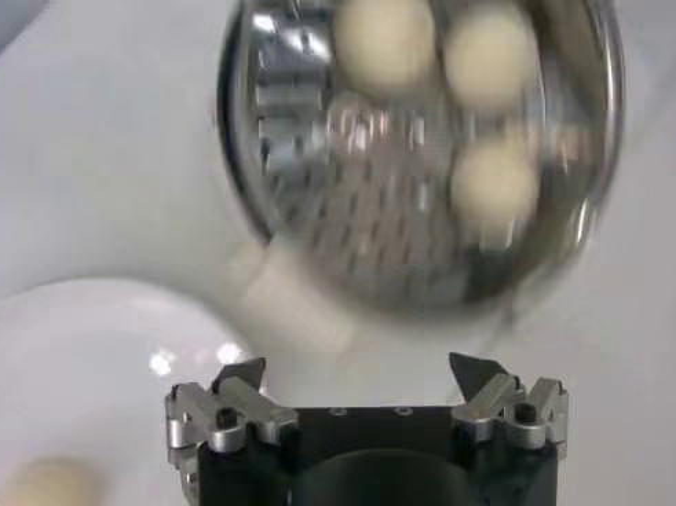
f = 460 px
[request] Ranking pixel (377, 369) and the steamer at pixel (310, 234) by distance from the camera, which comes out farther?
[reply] Pixel (377, 369)
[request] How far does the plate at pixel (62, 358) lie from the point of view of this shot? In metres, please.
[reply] 0.410 m
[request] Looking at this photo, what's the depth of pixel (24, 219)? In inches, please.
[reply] 15.5 in
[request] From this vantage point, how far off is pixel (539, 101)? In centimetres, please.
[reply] 38.5 cm
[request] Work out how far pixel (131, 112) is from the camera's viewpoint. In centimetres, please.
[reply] 41.7 cm
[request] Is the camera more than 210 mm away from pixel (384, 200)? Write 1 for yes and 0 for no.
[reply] 1
